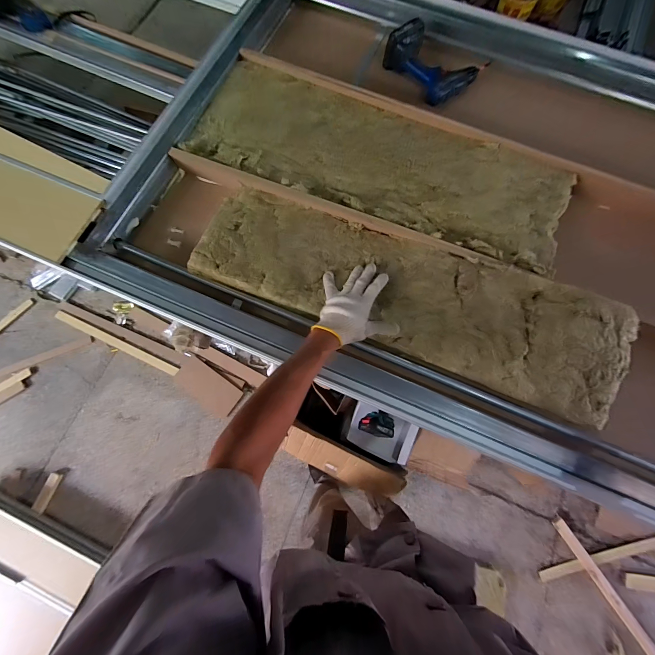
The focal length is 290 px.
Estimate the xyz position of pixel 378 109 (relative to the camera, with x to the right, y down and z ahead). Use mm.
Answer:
(126, -535, 709)

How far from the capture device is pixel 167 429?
1.461 m

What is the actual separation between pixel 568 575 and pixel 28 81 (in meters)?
3.711

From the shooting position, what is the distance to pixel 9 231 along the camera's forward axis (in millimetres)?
1126

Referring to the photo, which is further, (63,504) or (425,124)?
(63,504)

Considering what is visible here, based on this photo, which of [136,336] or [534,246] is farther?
[136,336]

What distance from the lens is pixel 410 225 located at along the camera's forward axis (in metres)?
0.634

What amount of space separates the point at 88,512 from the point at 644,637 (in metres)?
2.560

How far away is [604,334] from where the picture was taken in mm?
549

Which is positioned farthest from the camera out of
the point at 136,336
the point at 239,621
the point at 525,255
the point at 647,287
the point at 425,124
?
the point at 136,336

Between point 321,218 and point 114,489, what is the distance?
1606 mm

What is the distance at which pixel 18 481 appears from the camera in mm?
1379

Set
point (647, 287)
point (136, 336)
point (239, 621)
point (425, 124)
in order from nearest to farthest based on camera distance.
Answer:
1. point (239, 621)
2. point (425, 124)
3. point (647, 287)
4. point (136, 336)

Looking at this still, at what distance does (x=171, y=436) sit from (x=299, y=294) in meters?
1.286

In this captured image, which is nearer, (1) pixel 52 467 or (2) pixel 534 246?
(2) pixel 534 246

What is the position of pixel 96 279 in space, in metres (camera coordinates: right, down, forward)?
(-0.462, -0.096, 0.577)

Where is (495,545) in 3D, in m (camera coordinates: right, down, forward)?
(0.792, 1.031, 1.364)

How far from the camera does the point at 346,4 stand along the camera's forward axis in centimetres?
89.5

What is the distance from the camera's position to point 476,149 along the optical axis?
69.4 cm

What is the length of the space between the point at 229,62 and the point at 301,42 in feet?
0.860

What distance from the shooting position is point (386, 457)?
1.027m

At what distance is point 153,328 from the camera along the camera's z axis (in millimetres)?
1550

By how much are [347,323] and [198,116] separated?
0.651 metres
